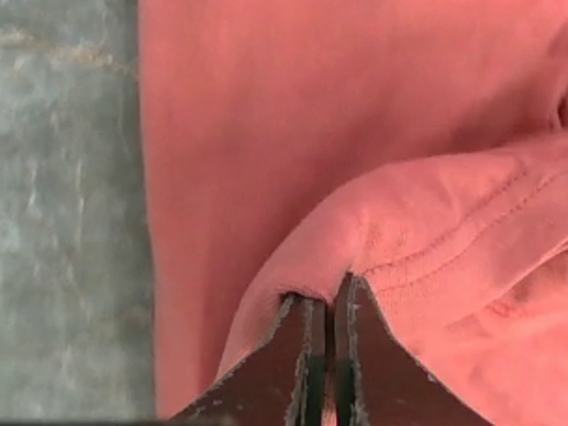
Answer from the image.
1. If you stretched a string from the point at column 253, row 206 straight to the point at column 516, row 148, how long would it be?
~7.3 cm
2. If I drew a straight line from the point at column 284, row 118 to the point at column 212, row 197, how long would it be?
~2.9 cm
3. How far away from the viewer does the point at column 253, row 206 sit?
~20.5 cm
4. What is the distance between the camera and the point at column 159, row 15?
~19.3 cm
